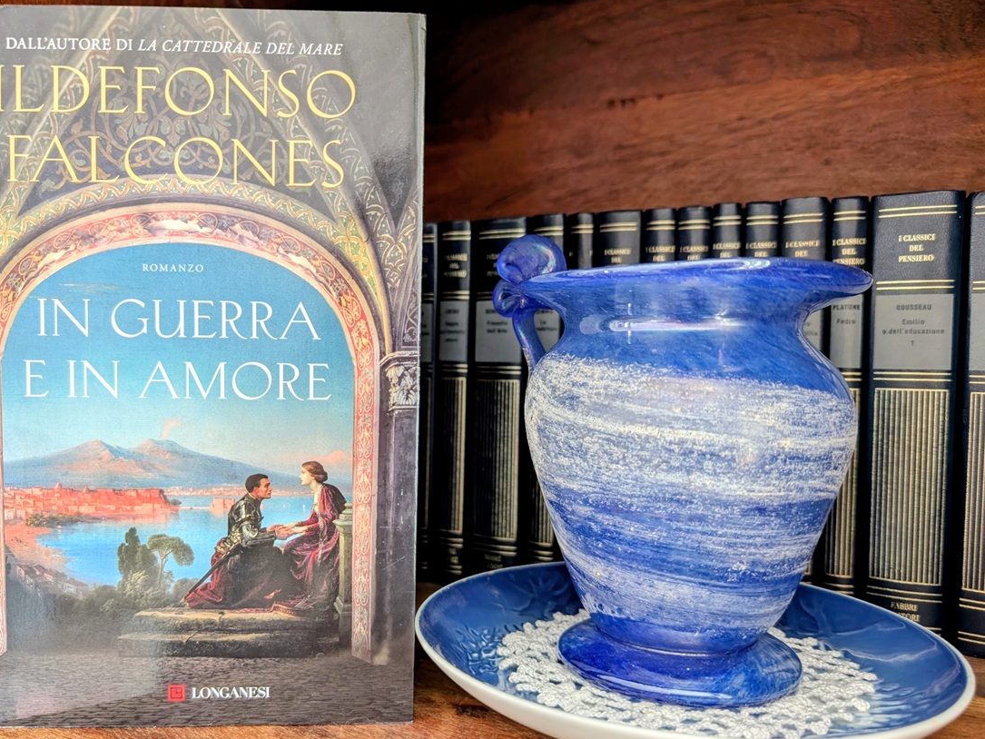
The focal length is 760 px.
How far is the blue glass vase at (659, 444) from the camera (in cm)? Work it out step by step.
Edges: (680, 261), (680, 704)
Real size ≈ 16.2 cm
Size in the image = 704 − 261 = 443 px
Distance from the camera = focal length × real size ÷ size in the image = 760 × 16.2 ÷ 443 = 27.8 cm
